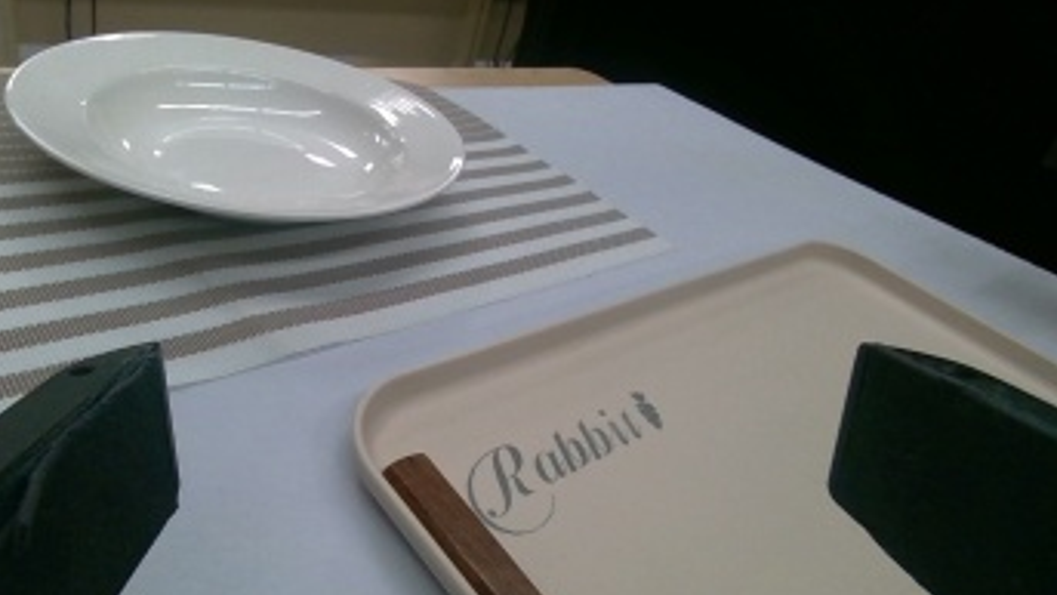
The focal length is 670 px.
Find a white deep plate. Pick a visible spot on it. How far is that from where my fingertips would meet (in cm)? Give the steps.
Where the fingertips would meet: pixel (491, 366), depth ≈ 11.2 cm
White deep plate: pixel (232, 127), depth ≈ 36.4 cm
Forward = object depth - fingertip depth = 36.4 - 11.2 = 25.2 cm
Right of the fingertips ≈ -11.8 cm
Down from the fingertips ≈ -12.6 cm
Total distance = sqrt(forward^2 + right^2 + down^2) = sqrt(25.2^2 + (-11.8)^2 + (-12.6)^2) = 30.5 cm
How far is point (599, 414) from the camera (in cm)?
25.6
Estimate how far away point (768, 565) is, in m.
0.218
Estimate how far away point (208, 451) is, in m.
0.204
